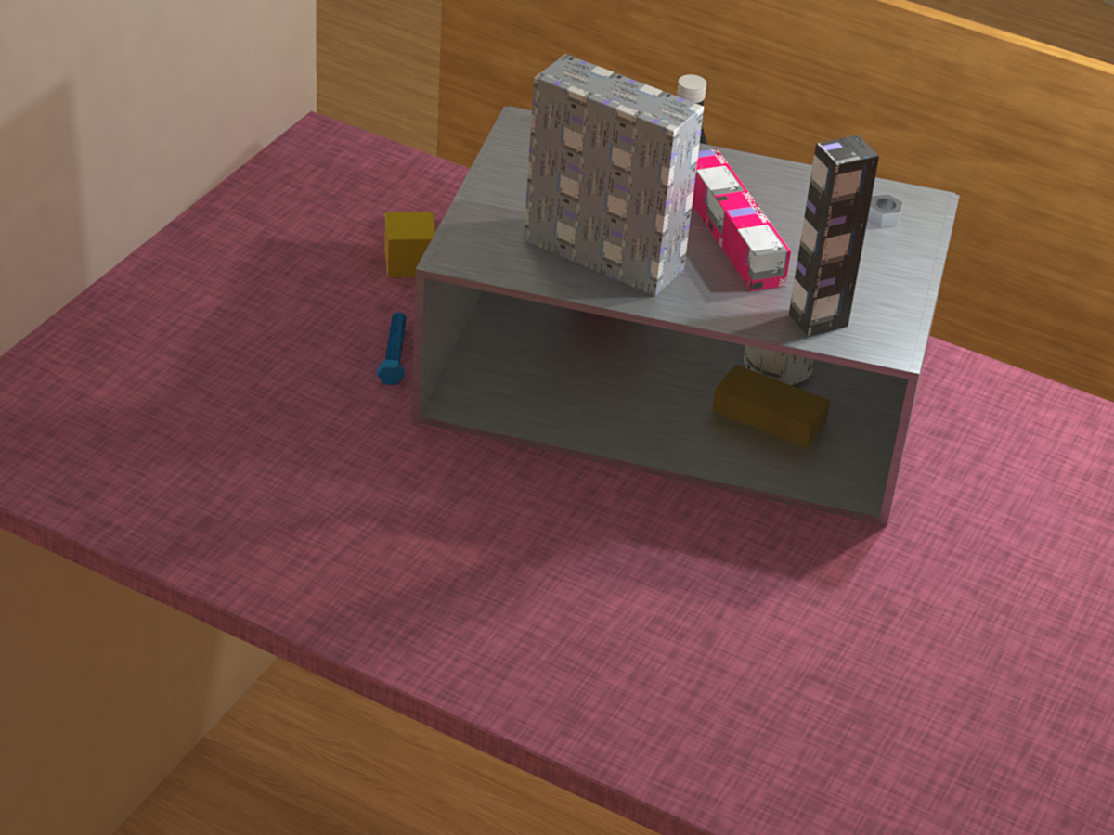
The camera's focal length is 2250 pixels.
- estimated depth of the bolt at 394,351 (m): 2.36
- estimated depth of the nut at 885,211 (m): 2.28
- estimated depth of the block at 770,405 (m): 2.29
